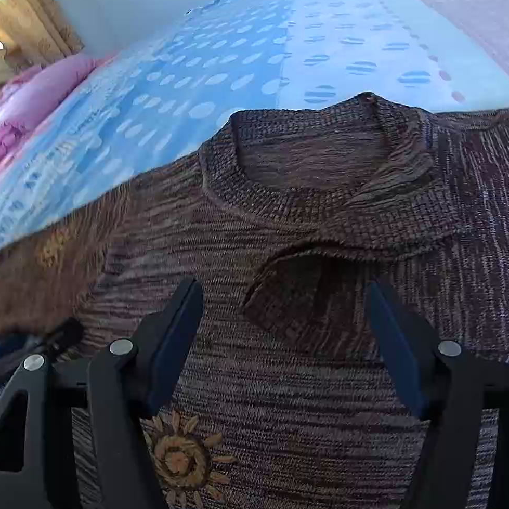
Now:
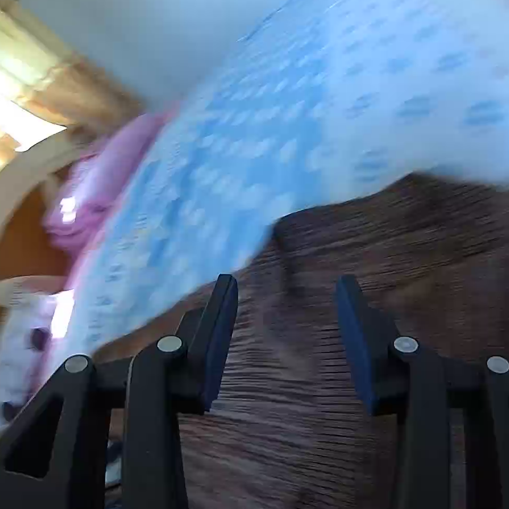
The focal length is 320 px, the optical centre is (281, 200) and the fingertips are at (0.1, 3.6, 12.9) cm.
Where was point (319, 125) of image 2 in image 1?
[276, 67]
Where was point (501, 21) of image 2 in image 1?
[443, 33]
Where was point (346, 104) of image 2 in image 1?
[303, 58]
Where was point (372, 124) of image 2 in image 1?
[325, 71]
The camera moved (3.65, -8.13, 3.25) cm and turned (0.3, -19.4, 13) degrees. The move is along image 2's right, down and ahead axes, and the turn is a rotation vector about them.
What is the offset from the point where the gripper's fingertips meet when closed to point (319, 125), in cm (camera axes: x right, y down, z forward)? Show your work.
Same point in image 1: (276, 67)
Lens distortion: too large to triangulate
Depth ≈ 28.3 cm
Right of the camera ≈ 3.4 cm
Down from the camera ≈ -6.8 cm
From the fingertips = (right, down, depth) − fingertips = (3.4, -6.8, 28.3) − (0.1, 3.6, 12.9) = (3.3, -10.4, 15.4) cm
Is that point where the fingertips would close? no
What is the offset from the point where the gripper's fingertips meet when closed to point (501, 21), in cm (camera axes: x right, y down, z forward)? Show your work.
Same point in image 1: (443, 33)
Lens distortion: too large to triangulate
Depth ≈ 18.2 cm
Right of the camera ≈ 17.8 cm
Down from the camera ≈ -14.5 cm
From the fingertips = (right, down, depth) − fingertips = (17.8, -14.5, 18.2) − (0.1, 3.6, 12.9) = (17.7, -18.1, 5.3) cm
Is that point where the fingertips would close? no
